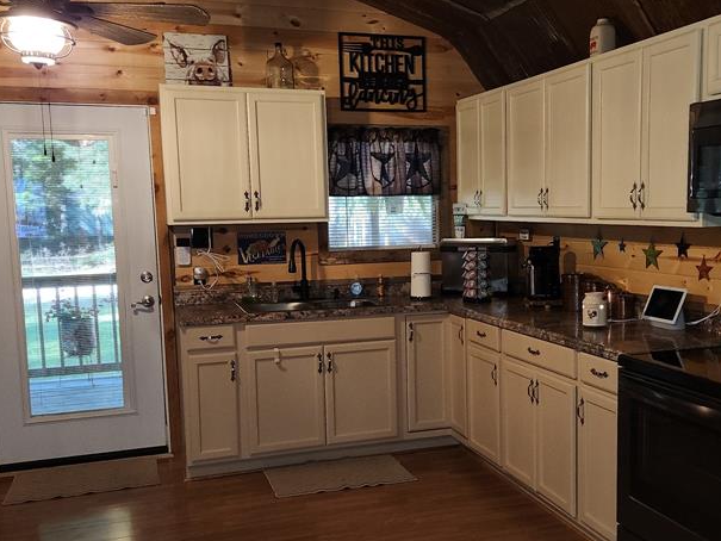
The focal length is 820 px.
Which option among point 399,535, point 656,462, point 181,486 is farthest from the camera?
point 181,486

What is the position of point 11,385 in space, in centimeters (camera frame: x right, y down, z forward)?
(-196, 65, 480)

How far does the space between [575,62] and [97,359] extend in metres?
3.14

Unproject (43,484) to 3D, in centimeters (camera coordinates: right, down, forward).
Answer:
(-172, 117, 460)

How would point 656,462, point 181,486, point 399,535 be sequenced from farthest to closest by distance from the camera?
1. point 181,486
2. point 399,535
3. point 656,462

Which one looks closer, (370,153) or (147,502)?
(147,502)

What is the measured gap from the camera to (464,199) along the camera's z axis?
5.21 m

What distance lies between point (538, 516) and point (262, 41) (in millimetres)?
3147

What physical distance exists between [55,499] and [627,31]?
3.67 m

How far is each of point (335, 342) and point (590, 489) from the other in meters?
1.78

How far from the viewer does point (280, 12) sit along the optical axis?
5048mm

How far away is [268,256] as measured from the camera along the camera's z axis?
5096 millimetres

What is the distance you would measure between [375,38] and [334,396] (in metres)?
2.24

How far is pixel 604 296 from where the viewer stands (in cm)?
377

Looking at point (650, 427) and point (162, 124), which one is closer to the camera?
point (650, 427)

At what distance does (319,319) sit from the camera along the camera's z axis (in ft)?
15.1

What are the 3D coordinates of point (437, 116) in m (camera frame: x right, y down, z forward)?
(0.51, -1.00, 5.37)

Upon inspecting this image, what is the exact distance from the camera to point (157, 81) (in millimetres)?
4858

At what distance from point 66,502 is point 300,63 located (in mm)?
2792

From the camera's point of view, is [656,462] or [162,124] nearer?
[656,462]

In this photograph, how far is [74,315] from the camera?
4856 millimetres

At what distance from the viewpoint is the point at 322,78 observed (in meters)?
5.15

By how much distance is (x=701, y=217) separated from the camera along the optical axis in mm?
3069
